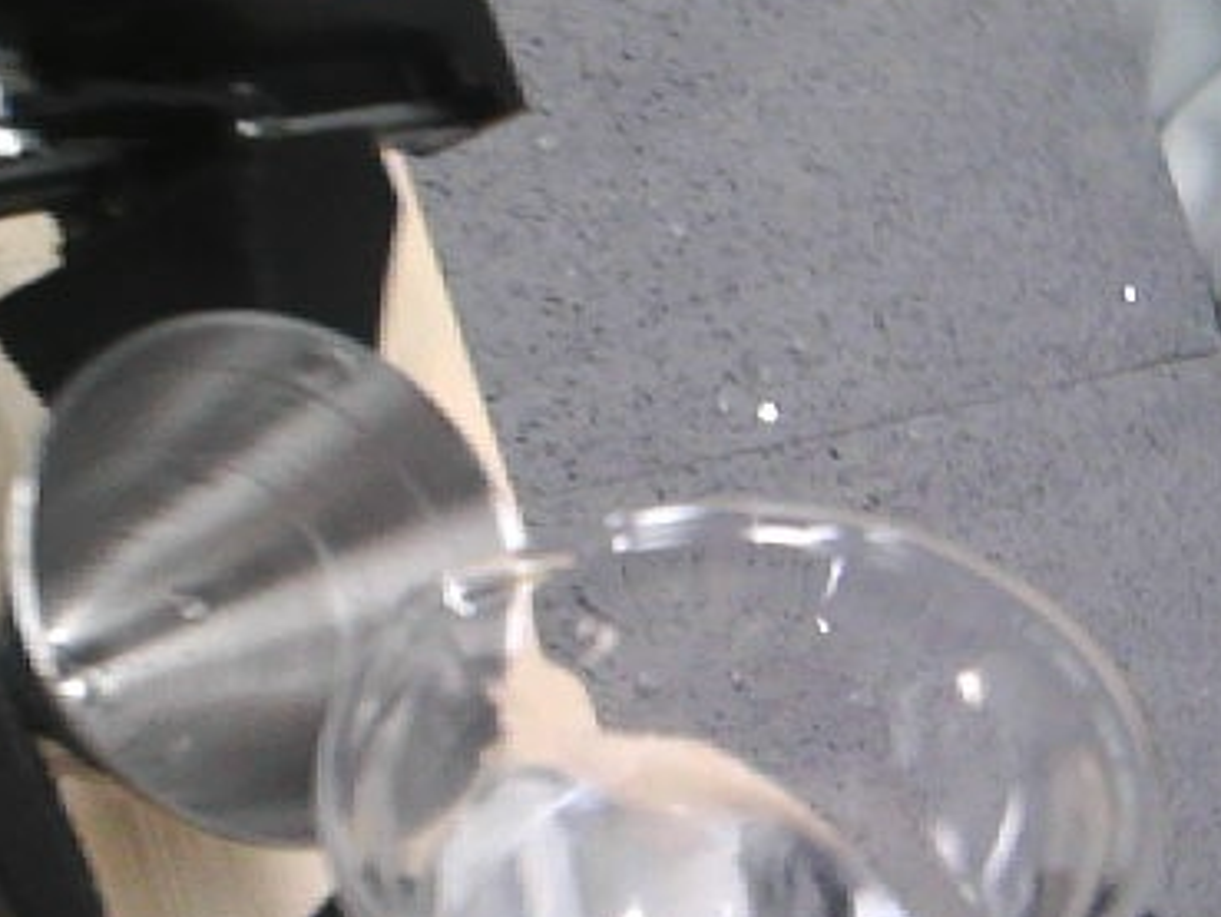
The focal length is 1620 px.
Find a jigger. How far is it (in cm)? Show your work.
Position in the image: (243, 484)
Endpoints: (89, 756), (368, 354)
Span in the image = √((368 − 89)² + (756 − 354)²) = 489 px
Actual span ≈ 4.2 cm
Distance = focal length × actual span / span in the image = 1620 × 4.2 / 489 = 13.9 cm
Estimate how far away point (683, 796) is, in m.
0.140
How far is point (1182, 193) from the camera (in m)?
0.578
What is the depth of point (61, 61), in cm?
13.8
